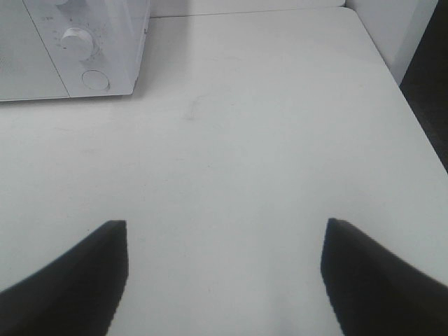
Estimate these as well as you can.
How far to the side of the end effector does the faint scuff at pixel [191, 108] lie? Roughly is fine. For the faint scuff at pixel [191, 108]: 0.04 metres left.
How far forward until the jaws are level with the faint scuff at pixel [191, 108]? Roughly is fine. Approx. 0.41 metres.
